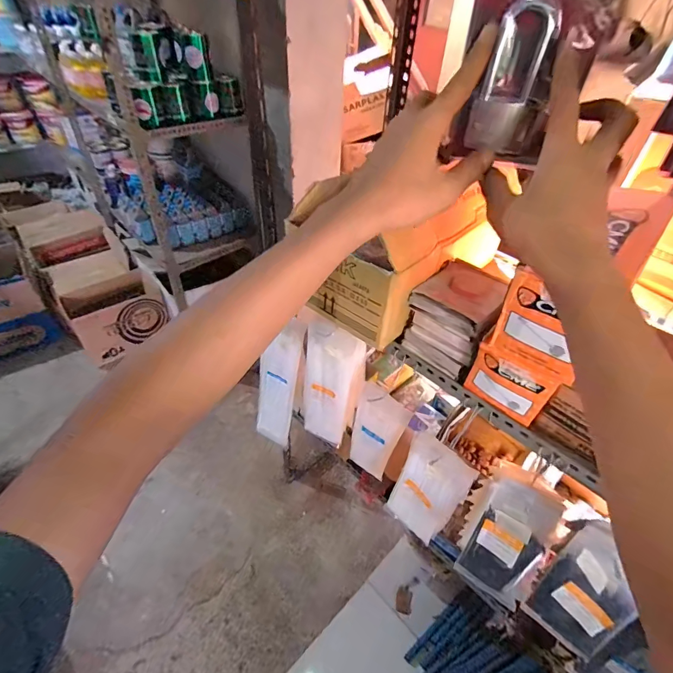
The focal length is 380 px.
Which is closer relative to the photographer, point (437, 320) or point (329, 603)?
point (437, 320)

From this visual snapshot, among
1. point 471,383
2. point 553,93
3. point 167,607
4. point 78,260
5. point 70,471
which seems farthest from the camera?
point 78,260

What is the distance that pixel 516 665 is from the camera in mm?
1142

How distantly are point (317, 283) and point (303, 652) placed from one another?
138.4 cm

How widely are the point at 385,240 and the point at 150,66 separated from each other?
1361mm

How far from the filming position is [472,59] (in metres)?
0.307

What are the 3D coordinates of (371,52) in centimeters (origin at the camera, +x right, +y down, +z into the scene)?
(17.2, -139.5, 187.4)

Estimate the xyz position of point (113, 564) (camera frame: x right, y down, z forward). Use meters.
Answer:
(-0.795, 0.811, 1.356)

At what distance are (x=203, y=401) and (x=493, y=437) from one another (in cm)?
99.8

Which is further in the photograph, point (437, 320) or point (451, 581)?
point (451, 581)

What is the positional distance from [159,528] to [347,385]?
1.169 m

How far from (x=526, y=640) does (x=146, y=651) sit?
1169mm

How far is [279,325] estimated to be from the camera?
0.985 feet

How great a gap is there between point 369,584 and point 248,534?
0.493m

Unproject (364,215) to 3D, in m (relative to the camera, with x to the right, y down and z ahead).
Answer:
(0.022, -0.093, 0.295)

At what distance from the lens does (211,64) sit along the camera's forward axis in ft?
4.758

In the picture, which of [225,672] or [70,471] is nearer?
[70,471]

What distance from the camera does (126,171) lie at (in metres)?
2.243

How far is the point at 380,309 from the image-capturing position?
0.633m

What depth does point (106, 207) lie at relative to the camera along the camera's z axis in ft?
7.391

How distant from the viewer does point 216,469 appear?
179.6cm

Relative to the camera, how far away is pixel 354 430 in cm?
84.9

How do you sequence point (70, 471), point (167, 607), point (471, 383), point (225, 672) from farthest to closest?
point (167, 607)
point (225, 672)
point (471, 383)
point (70, 471)
